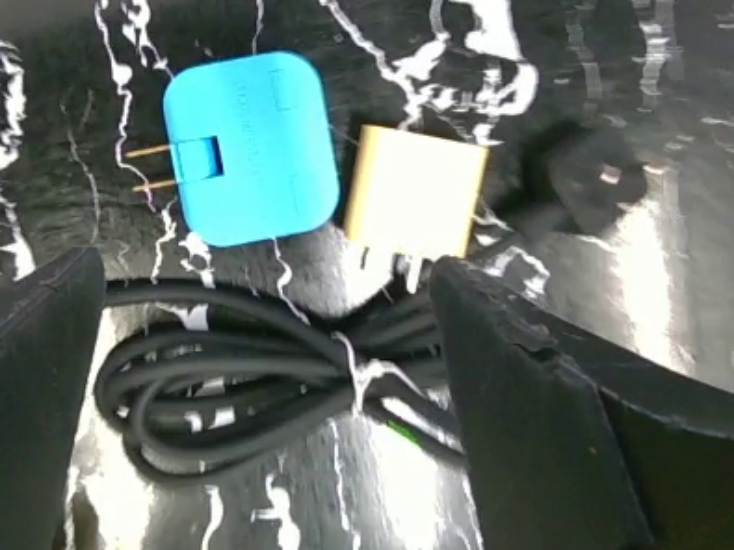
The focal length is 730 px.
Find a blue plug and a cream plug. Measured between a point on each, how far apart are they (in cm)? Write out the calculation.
Blue plug: at (248, 149), depth ≈ 25.4 cm
Cream plug: at (413, 192), depth ≈ 25.3 cm
Gap across the image ≈ 5.9 cm
Depth gap = 25.4 − 25.3 = 0.1 cm
Distance = √(gap across the image² + depth gap²) = √(5.9² + 0.1²) = 5.9 cm
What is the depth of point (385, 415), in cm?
26.1
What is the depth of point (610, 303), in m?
0.287
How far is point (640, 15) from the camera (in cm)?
27.8
